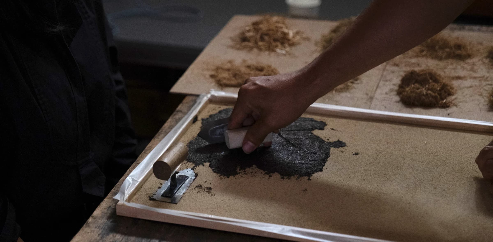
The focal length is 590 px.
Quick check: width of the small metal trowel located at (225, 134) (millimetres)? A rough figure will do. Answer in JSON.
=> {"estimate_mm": 41}
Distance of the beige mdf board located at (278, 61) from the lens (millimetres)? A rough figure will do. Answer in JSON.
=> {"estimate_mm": 1138}
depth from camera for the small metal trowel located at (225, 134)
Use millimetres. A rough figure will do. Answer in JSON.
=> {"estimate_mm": 764}
